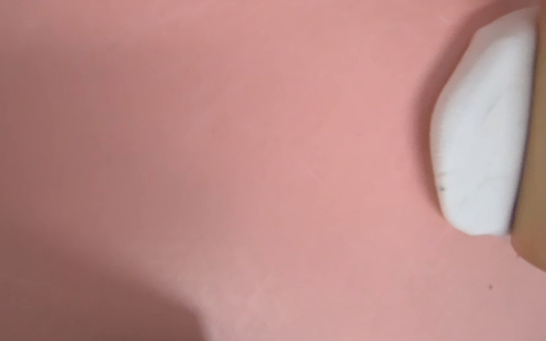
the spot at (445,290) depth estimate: 144 millimeters.
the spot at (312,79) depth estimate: 104 millimeters.
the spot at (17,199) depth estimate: 72 millimeters.
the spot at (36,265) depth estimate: 76 millimeters.
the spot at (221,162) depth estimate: 95 millimeters.
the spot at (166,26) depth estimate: 83 millimeters.
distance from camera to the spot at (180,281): 94 millimeters.
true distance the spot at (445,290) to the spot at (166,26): 117 millimeters.
